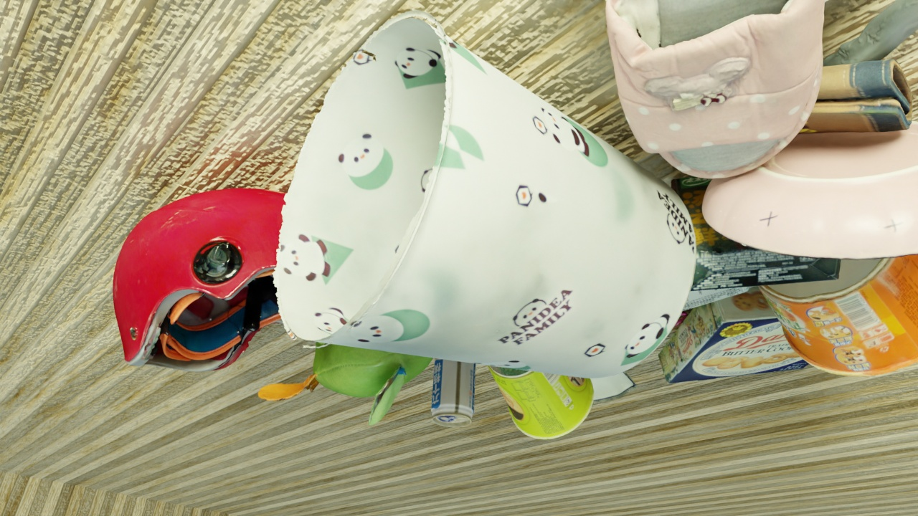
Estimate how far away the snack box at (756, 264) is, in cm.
54.8
